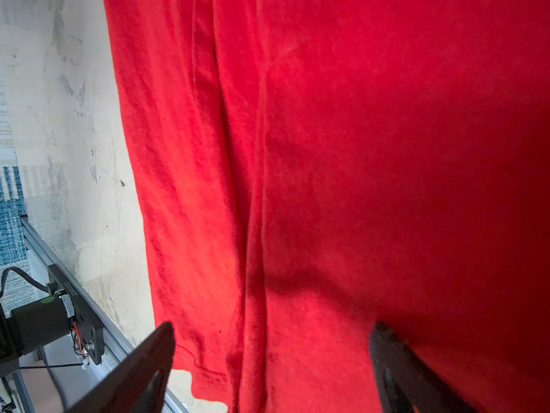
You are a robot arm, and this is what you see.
The range from the camera to point (487,119) is 67 mm.
A straight line from point (16,294) to point (78,257) would be 449 mm long.
The range from the camera to point (14,72) is 351 mm.
Relative to the camera, point (78,257) sits at a depth of 318 mm.
The picture puts point (16,294) at a depth of 555 mm.
The estimated depth of point (252,381) from the camera is 130 mm.
The 3D distance between point (487,119) and point (307,214) comes to 64 mm.
